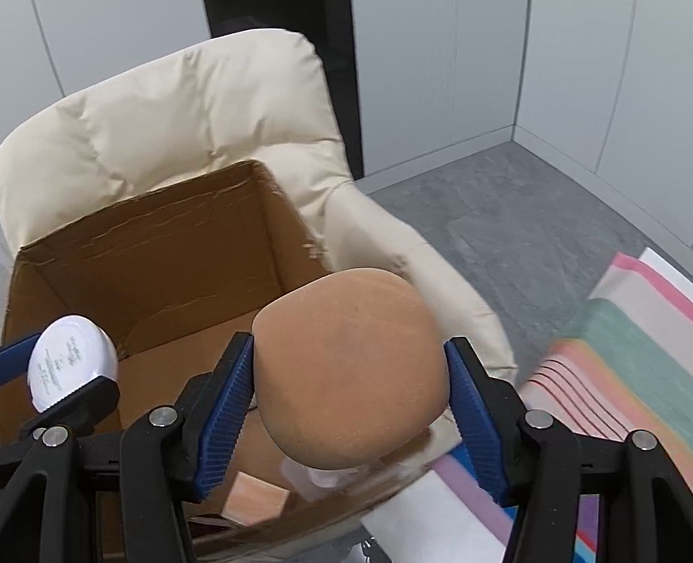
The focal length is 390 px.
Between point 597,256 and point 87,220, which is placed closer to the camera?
point 87,220

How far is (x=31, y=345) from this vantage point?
15.3cm

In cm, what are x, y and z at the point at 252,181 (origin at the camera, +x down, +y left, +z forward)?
(-9.9, 9.4, 36.7)

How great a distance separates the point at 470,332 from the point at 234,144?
1.275 feet

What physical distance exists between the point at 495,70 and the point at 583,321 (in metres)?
1.166

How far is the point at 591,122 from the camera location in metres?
1.085

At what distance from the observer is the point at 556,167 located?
4.384 ft

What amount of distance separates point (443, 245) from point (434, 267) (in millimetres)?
787

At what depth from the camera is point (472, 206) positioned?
4.046 feet

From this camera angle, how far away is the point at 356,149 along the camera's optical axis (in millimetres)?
1160

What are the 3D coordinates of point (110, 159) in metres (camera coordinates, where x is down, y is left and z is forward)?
(-0.159, 0.322, 0.434)

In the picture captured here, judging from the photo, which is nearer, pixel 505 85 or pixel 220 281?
pixel 220 281

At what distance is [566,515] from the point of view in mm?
49

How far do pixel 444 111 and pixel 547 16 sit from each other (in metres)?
0.559

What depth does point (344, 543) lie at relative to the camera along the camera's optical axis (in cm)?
65.5

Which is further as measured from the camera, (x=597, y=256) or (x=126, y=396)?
(x=597, y=256)

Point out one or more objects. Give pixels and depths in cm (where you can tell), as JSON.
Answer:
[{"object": "striped cloth", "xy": [688, 400]}, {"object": "tan makeup sponge", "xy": [351, 368], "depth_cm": 11.2}]

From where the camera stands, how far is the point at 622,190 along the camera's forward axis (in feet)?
3.586
